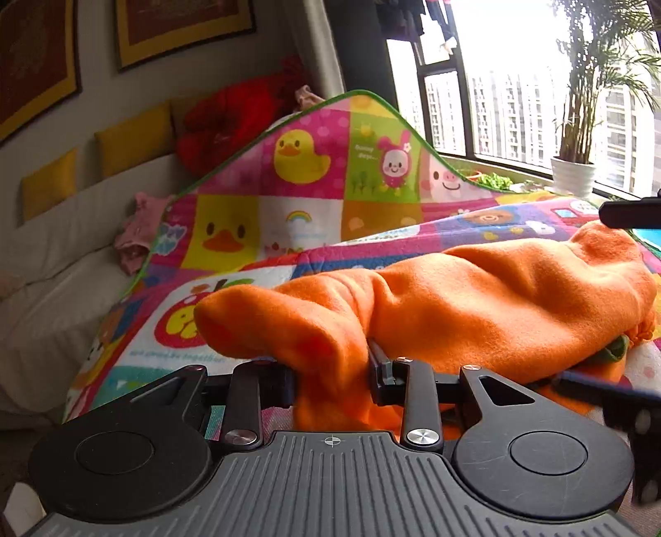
(1) From the camera, how far is the point at (293, 86)?
Solution: Approx. 95.8 cm.
(2) When you look at this picture and think about how far things are from the camera, which would you say is nearer, the point at (429, 44) or the point at (363, 257)?
Solution: The point at (363, 257).
(3) Is the distance from the camera to the point at (222, 121) smaller than the distance from the camera to the point at (557, 158)? (Y/N)
Solution: Y.
(4) The point at (77, 332) and the point at (222, 121): distance?
Solution: Approx. 85.2 cm.
(5) i need the depth for the point at (319, 198)
Solution: Approx. 64.3 cm.
(6) Give an estimate of the distance between the point at (319, 198) and the point at (429, 44).
Solution: Approx. 303.4 cm.
(7) Depth reading at the point at (77, 332)?
Solution: Approx. 58.6 cm.
